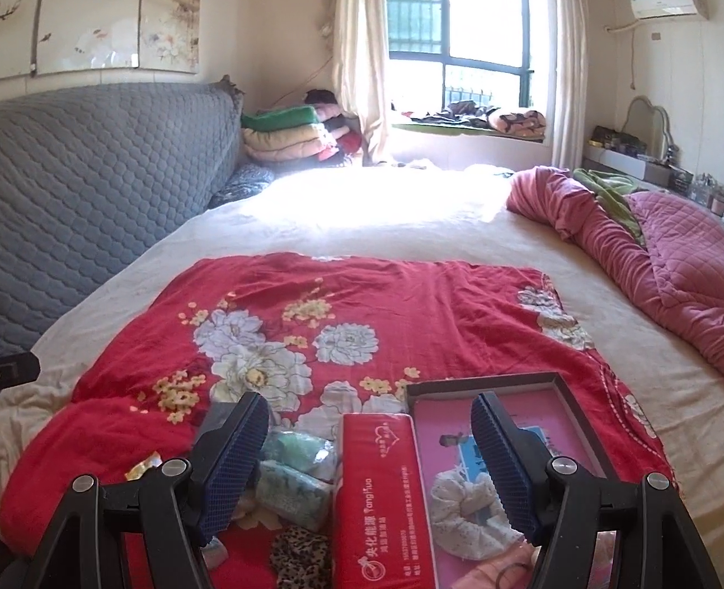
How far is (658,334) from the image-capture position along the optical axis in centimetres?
52.2

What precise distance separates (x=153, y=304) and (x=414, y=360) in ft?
1.799

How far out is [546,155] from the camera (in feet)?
8.783

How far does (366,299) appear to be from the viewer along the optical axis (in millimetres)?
663

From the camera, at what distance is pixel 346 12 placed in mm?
2050

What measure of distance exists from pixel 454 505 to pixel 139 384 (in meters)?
0.475

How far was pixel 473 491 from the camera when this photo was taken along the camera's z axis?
0.934ft

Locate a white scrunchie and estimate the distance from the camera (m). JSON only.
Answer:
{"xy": [462, 515], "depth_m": 0.281}

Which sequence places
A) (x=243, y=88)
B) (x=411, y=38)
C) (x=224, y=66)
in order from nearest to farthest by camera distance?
(x=224, y=66) < (x=243, y=88) < (x=411, y=38)

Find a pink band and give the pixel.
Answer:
(486,585)

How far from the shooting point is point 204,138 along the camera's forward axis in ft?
4.437

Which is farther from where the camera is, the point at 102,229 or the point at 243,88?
the point at 243,88

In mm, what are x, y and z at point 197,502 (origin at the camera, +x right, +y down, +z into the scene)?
(-40, 49, 65)

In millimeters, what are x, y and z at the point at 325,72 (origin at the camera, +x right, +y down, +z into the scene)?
(-308, -1822, 2409)

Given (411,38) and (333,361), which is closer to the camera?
(333,361)

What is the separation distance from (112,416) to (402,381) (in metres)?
0.435

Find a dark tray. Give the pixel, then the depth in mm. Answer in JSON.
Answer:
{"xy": [564, 389], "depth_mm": 402}

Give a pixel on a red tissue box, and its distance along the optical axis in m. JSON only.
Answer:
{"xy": [380, 504], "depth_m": 0.234}

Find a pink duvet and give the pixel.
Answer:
(715,292)

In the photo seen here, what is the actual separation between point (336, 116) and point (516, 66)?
87.27 inches

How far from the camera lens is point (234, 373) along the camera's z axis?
0.486 metres

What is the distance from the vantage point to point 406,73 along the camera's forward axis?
302.2cm

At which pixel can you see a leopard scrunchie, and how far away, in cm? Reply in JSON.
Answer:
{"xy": [300, 566], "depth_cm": 23.4}
